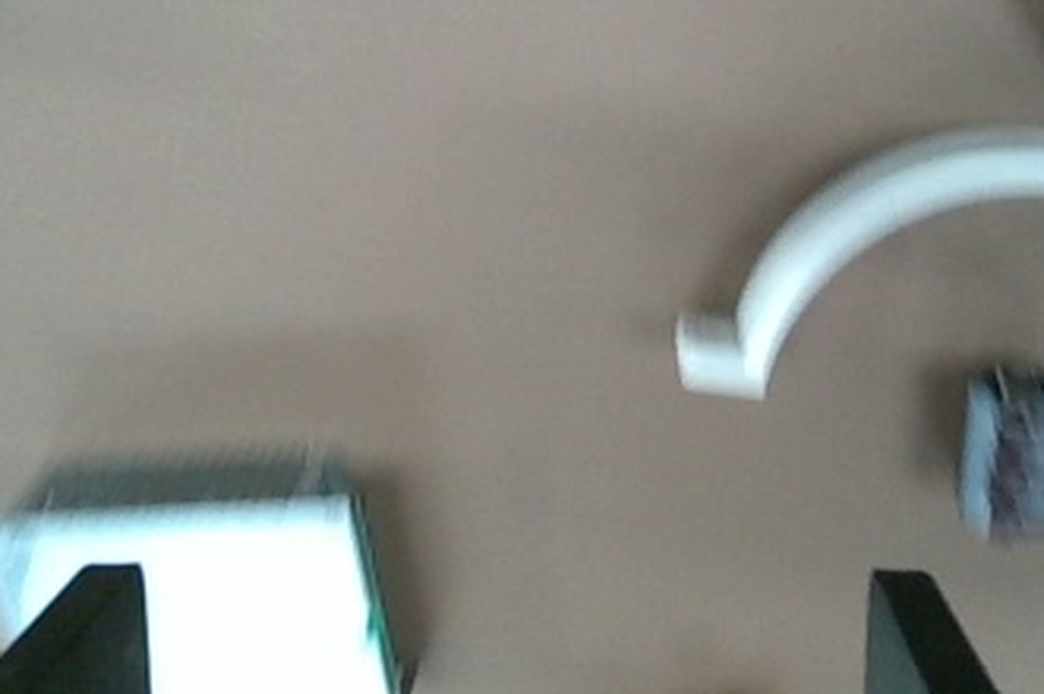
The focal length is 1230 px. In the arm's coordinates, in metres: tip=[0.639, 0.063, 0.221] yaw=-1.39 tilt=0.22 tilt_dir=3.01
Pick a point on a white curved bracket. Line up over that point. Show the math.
White curved bracket: at (922, 178)
Where the gripper would land: (599, 154)
Offset right in the picture ≈ 0.095 m
Offset up in the picture ≈ -0.001 m
Picture right, in the arm's axes = (cos(yaw), sin(yaw)) = (cos(-1.39), sin(-1.39)) = (0.180, -0.984)
Picture up, in the arm's axes = (-sin(yaw), cos(yaw)) = (0.984, 0.180)
Move = offset right × picture right + offset up × picture up = 0.095 × (0.180, -0.984) + (-0.001) × (0.984, 0.180) = (0.016, -0.094) m
Goal = tip + move = (0.639, 0.063) + (0.016, -0.094) = (0.655, -0.031) m
Length of the move = √(0.016² + (-0.094)²) = 0.095 m
Lined up already (within 0.02 m)? 0.095 ≥ 0.02, so no
